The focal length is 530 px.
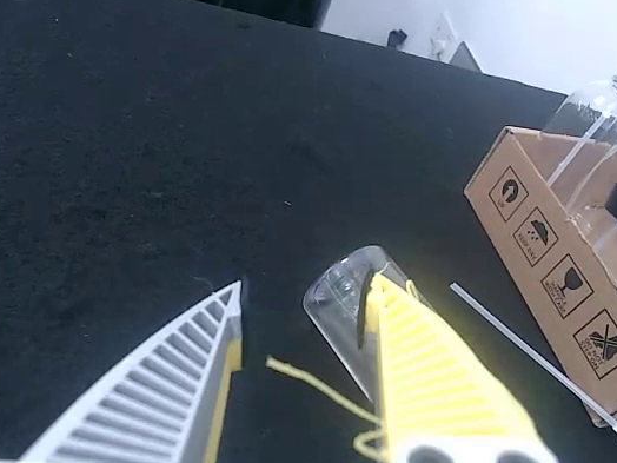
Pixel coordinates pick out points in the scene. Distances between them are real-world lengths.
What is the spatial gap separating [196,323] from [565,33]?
1.233 meters

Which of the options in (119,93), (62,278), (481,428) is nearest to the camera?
(481,428)

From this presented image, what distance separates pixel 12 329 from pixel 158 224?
77 millimetres

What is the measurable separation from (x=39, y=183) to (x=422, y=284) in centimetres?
19.3

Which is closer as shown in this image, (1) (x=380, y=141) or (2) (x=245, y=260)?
(2) (x=245, y=260)

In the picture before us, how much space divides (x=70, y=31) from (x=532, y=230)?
1.002 feet

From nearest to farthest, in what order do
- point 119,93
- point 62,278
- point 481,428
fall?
1. point 481,428
2. point 62,278
3. point 119,93

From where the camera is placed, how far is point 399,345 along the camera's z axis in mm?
111

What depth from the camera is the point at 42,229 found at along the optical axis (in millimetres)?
233

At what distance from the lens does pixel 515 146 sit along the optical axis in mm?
303

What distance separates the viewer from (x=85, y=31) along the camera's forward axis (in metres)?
0.346

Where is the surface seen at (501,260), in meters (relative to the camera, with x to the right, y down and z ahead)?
(0.110, 0.017, 0.308)

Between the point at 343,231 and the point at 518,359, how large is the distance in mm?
106

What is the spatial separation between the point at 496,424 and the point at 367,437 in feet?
0.441

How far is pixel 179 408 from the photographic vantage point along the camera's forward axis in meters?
0.091

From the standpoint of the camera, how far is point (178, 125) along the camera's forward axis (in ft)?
1.010

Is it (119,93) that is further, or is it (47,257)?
(119,93)

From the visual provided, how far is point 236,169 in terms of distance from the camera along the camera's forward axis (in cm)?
29.7

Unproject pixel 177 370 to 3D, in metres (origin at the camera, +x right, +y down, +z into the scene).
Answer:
(-0.024, 0.025, 0.099)

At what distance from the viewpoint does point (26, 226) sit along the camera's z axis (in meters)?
0.231

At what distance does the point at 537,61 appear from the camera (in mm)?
1199

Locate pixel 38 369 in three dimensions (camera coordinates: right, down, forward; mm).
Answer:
(-96, 49, 193)

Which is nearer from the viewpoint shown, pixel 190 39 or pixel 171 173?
pixel 171 173
